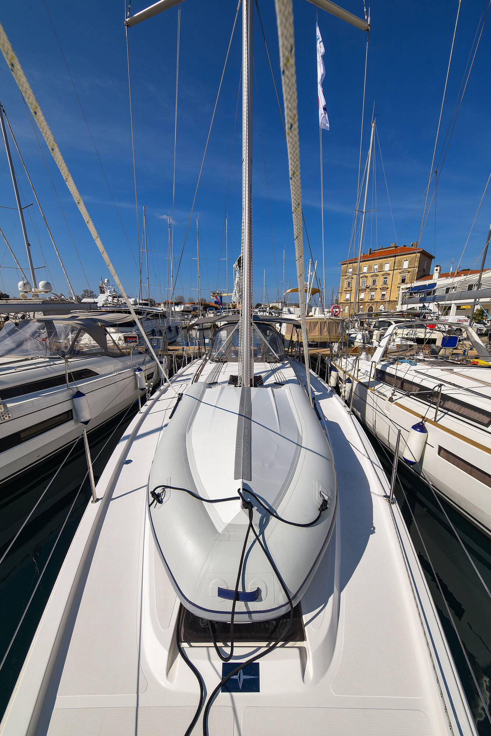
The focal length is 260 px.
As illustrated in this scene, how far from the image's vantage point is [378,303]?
40062 mm

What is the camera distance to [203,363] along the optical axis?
512cm

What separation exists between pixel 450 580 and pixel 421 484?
1.47 meters

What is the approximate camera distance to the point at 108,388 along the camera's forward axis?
5.72 m

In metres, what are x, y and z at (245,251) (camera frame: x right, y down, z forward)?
(0.00, -1.32, 2.95)

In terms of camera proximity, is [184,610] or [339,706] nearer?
[339,706]

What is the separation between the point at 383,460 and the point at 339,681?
3971mm

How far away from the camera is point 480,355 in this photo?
18.9 feet

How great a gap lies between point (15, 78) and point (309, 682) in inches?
147

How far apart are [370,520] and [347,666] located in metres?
1.05

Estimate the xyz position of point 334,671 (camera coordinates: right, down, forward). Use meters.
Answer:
(0.51, 1.74, 1.49)

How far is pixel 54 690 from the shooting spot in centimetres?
141

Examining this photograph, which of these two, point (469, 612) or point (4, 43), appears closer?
point (4, 43)

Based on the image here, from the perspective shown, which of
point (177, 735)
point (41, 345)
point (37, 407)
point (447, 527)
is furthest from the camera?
point (41, 345)

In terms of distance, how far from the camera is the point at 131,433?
3408 millimetres

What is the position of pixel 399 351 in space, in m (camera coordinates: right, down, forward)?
(4.19, -0.45, 7.08)

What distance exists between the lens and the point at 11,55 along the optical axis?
1427mm

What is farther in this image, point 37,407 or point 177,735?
point 37,407

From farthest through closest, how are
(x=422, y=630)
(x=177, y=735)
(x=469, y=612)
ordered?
(x=469, y=612) → (x=422, y=630) → (x=177, y=735)

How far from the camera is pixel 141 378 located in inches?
244

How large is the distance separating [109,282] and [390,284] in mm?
38297

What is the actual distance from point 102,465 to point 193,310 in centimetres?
3292

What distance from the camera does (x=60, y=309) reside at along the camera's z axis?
19.7ft
